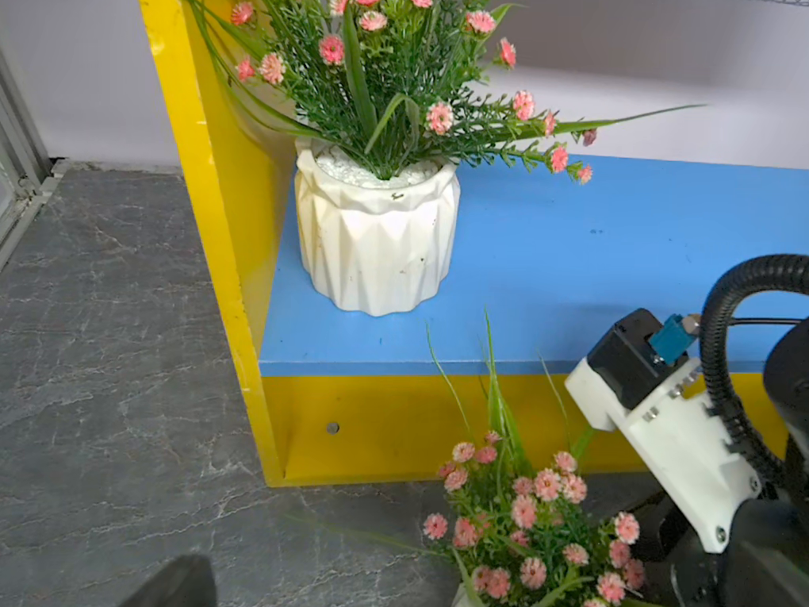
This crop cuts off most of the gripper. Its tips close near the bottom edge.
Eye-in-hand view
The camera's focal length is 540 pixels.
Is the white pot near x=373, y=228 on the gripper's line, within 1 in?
No
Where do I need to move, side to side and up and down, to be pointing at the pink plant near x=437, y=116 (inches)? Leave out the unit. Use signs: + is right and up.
(-0.4, 2.0)
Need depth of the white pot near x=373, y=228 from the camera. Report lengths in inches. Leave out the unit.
10.6
